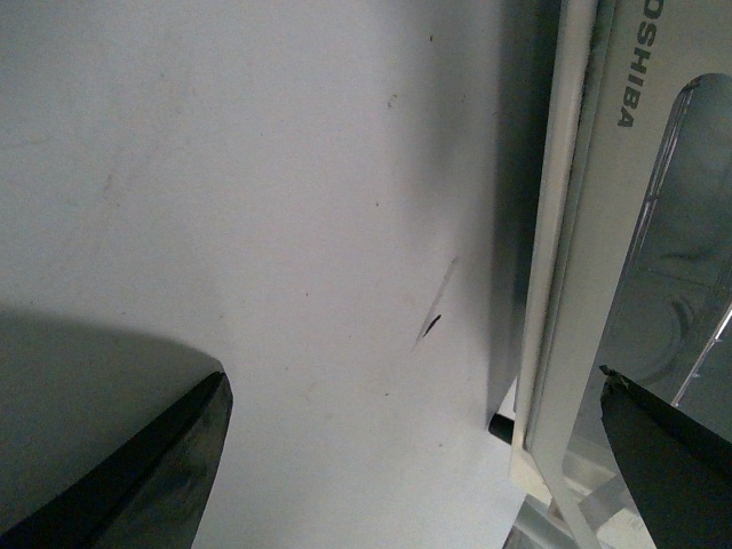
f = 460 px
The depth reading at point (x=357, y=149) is 113 mm.
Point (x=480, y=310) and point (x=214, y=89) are 189 mm apart.
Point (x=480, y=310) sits 238 mm from the camera.
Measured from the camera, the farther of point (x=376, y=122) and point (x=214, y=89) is point (x=376, y=122).
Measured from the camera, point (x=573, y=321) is 195 mm away.
